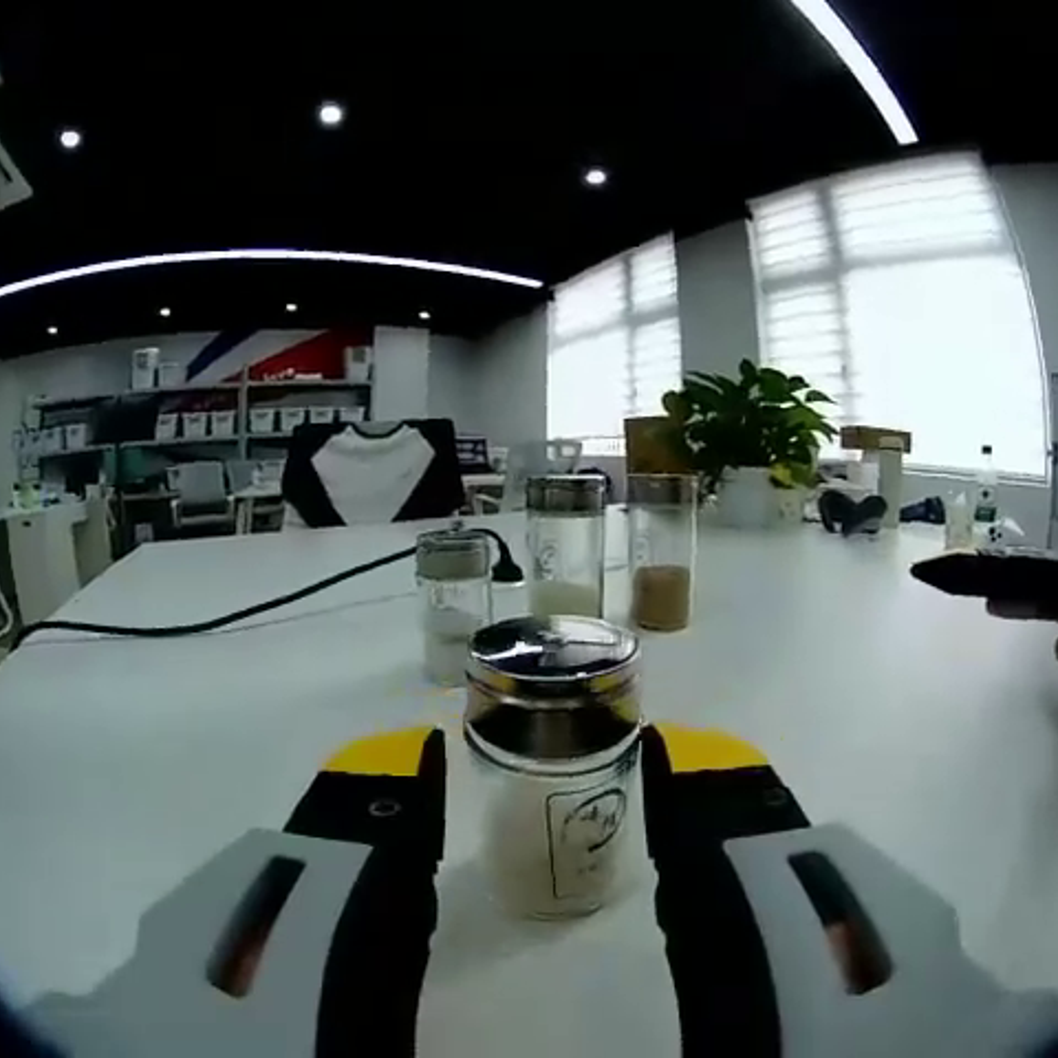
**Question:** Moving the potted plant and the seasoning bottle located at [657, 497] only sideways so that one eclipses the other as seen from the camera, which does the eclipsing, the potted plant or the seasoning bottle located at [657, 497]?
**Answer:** the seasoning bottle

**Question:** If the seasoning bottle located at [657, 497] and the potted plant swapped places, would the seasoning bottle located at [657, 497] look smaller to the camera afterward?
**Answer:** yes

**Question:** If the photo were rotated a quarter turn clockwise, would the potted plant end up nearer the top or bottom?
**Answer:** bottom

